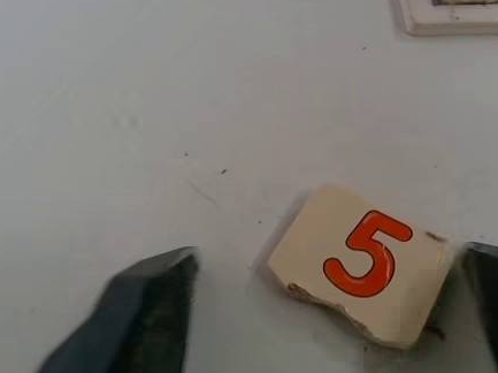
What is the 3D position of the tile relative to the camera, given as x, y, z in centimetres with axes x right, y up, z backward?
1.3, -1.0, -9.8
